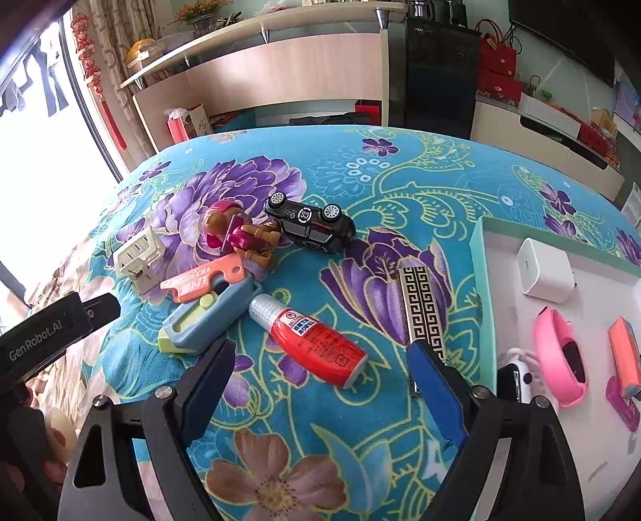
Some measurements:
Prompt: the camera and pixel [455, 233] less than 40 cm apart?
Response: yes

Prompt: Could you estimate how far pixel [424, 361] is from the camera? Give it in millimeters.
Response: 93 mm

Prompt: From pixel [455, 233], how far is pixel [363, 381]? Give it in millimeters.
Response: 138 mm

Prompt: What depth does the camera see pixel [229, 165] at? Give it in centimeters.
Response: 28.1 cm

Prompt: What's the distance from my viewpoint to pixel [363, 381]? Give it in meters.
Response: 0.124 m

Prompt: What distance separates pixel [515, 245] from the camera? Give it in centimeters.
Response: 14.8 cm

